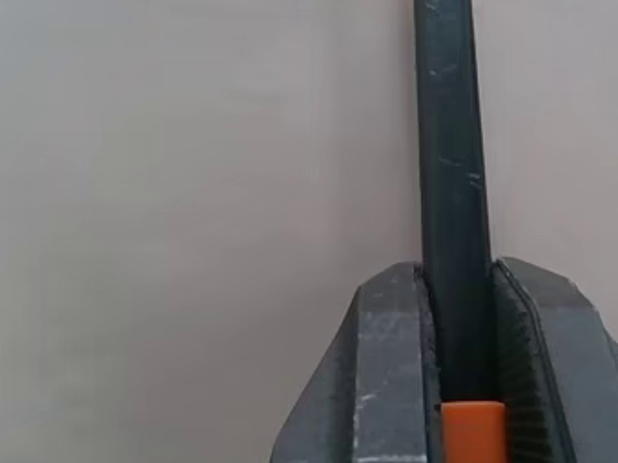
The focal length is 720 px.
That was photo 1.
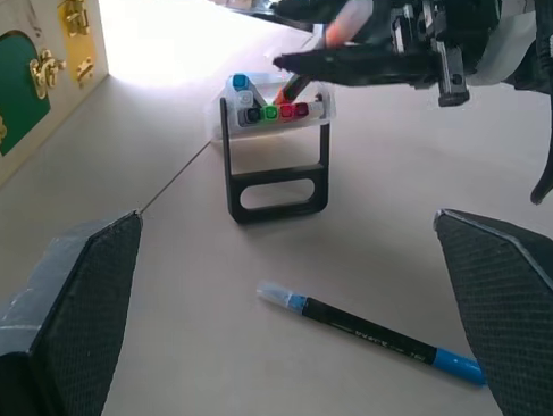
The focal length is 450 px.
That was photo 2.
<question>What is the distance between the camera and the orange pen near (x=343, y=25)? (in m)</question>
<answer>0.278 metres</answer>
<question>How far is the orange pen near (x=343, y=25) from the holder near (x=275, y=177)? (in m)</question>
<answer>0.108 metres</answer>
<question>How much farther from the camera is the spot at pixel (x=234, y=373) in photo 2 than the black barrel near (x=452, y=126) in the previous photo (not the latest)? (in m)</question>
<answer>0.141 metres</answer>
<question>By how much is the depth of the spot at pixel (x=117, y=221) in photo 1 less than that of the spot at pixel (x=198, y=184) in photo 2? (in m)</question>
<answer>0.244 metres</answer>
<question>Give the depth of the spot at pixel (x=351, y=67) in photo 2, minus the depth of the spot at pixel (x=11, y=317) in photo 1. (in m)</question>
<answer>0.152 metres</answer>
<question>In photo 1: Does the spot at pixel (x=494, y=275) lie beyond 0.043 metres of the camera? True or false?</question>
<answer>true</answer>
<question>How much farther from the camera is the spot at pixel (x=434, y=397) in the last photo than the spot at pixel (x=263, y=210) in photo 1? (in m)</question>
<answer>0.145 metres</answer>
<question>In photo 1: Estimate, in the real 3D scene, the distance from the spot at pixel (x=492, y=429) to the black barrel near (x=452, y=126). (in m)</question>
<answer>0.043 metres</answer>
